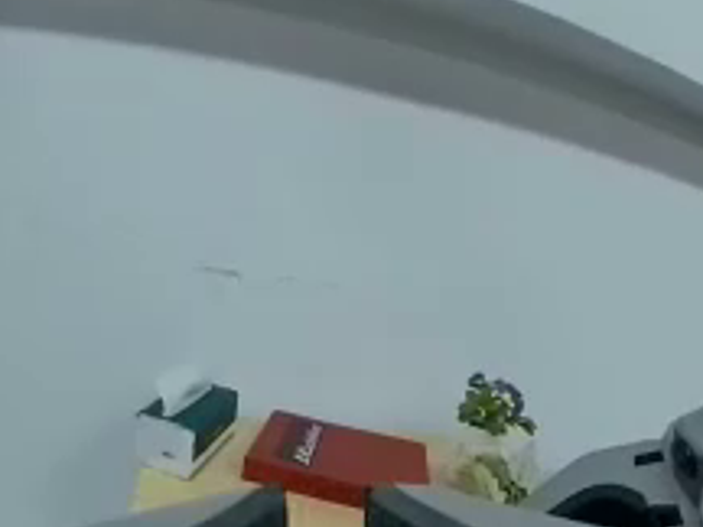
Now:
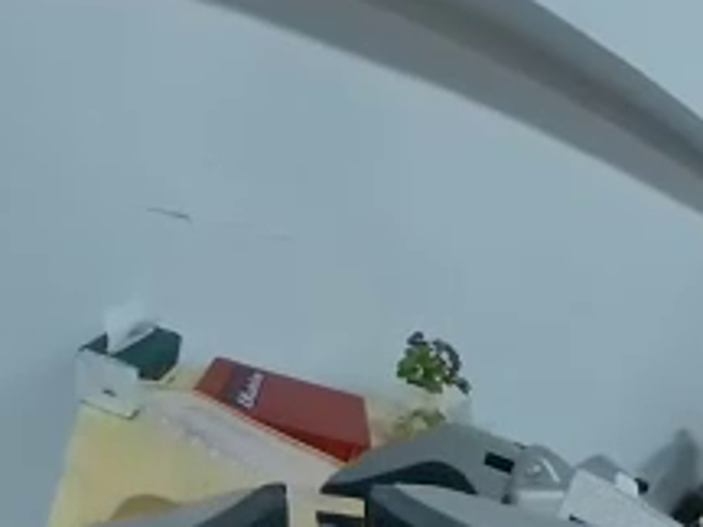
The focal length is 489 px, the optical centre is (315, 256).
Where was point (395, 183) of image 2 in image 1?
[444, 223]
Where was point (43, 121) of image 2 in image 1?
[92, 194]
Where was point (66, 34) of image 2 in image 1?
[106, 108]
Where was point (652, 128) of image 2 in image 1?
out of view
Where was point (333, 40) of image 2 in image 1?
[368, 86]
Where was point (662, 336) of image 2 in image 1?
out of view
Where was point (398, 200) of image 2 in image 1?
[449, 239]
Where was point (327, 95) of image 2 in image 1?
[366, 142]
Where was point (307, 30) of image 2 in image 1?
[341, 79]
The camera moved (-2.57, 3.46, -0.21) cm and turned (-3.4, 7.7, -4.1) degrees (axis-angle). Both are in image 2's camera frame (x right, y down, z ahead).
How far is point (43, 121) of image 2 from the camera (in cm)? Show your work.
Match in image 1: (92, 194)
Lens distortion: too large to triangulate
Estimated depth: about 66.1 cm
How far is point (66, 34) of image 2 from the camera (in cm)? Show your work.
Match in image 1: (106, 108)
Lens distortion: too large to triangulate
Estimated depth: about 64.5 cm
